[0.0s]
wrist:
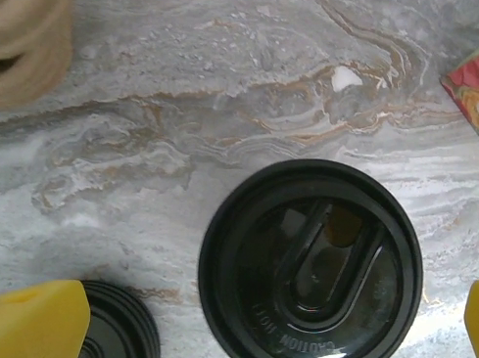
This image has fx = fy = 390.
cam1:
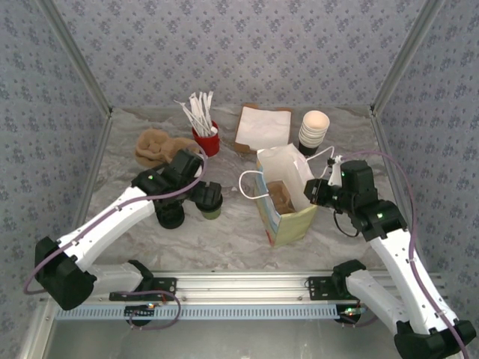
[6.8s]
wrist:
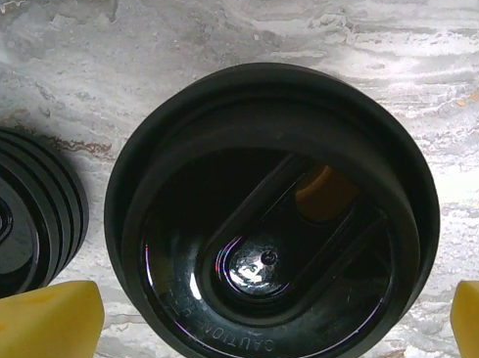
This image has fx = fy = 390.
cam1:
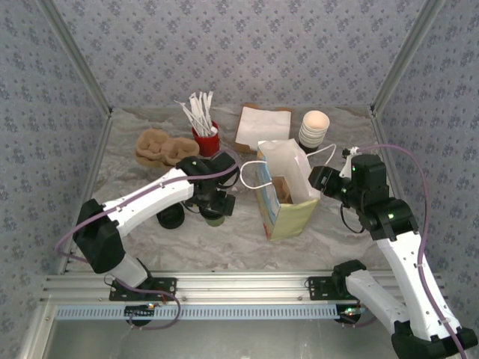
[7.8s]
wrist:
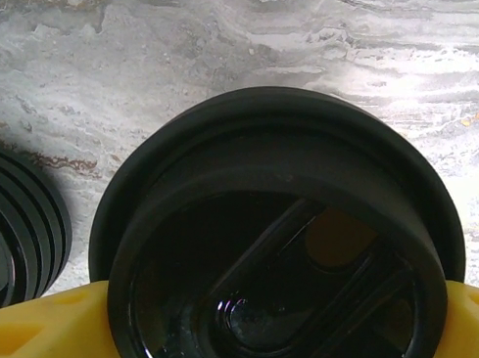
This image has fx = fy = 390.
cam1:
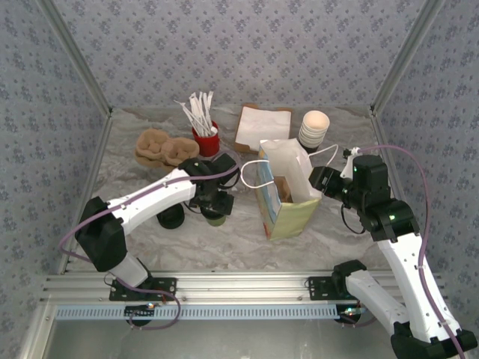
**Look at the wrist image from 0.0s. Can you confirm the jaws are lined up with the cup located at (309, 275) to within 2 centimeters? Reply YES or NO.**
NO.

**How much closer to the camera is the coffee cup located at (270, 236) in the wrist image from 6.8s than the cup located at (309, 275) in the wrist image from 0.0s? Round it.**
4 centimeters.

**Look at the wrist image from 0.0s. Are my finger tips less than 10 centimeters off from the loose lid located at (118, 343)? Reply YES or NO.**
NO.

